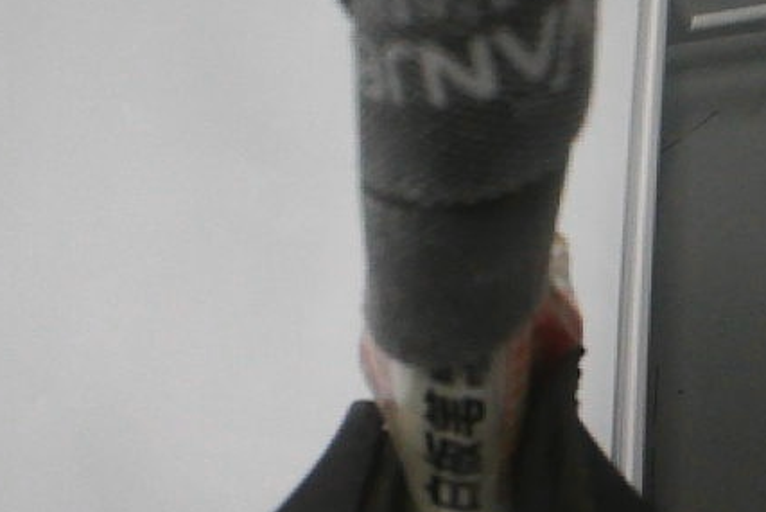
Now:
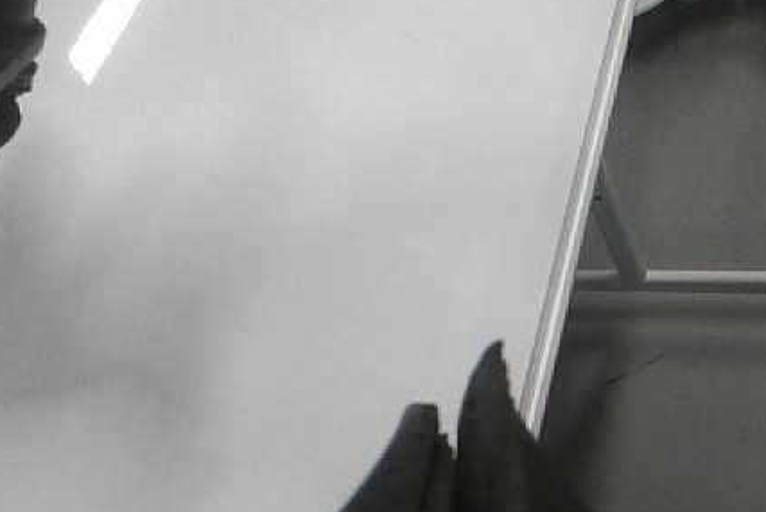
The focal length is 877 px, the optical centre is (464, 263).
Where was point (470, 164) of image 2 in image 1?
out of view
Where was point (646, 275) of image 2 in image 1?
[691, 23]
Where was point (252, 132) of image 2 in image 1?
out of view
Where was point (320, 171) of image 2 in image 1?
[316, 13]
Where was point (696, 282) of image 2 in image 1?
[750, 21]
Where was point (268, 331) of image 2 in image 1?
[297, 258]
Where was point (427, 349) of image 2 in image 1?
hidden
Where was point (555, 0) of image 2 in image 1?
out of view
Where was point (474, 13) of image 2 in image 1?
out of view
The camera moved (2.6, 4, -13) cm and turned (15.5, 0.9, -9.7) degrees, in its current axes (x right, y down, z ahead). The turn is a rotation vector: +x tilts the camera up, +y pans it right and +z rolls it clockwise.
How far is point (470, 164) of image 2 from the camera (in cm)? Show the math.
Match in image 1: out of view, so can't triangulate
Depth ≈ 55.6 cm
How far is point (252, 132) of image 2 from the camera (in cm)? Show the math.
Match in image 1: out of view, so can't triangulate
Depth ≈ 47.1 cm
